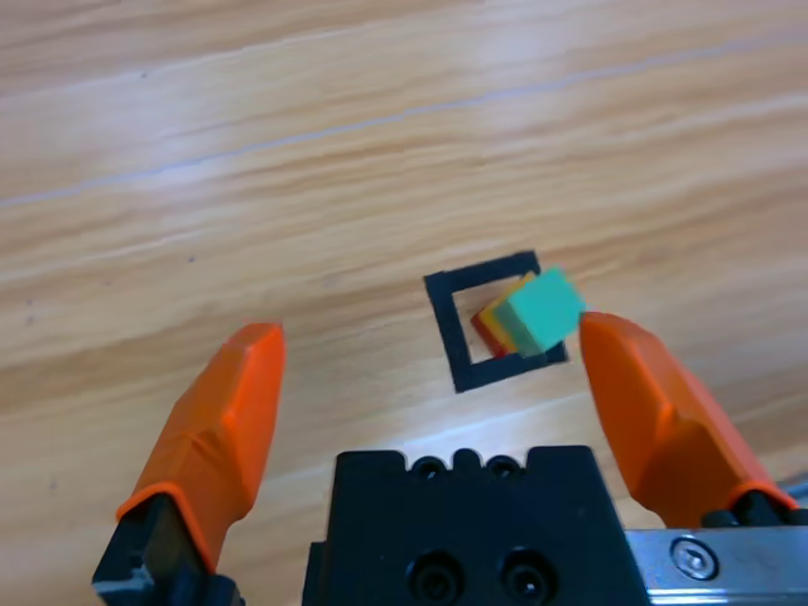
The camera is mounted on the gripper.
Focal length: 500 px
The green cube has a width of 5 cm.
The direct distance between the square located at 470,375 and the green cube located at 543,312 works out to 11 cm.
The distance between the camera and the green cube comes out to 33 cm.
